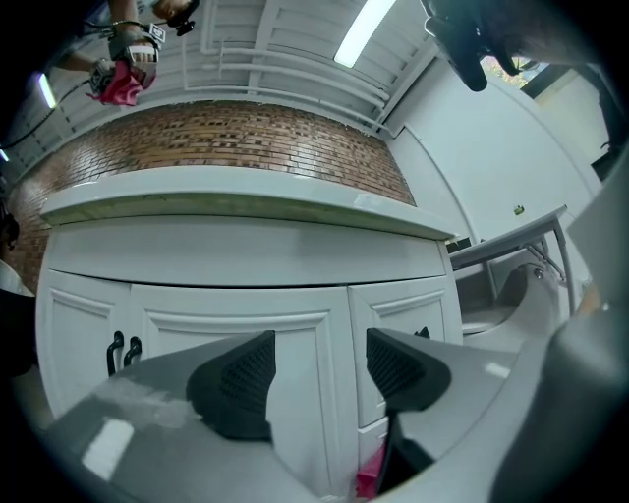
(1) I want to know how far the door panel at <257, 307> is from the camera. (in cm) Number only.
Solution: 15.4
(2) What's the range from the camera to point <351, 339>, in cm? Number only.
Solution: 17.6
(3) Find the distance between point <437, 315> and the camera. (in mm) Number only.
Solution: 248
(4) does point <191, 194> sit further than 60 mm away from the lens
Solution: Yes
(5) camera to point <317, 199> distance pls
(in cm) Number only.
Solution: 17.9
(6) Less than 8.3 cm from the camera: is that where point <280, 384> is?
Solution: No
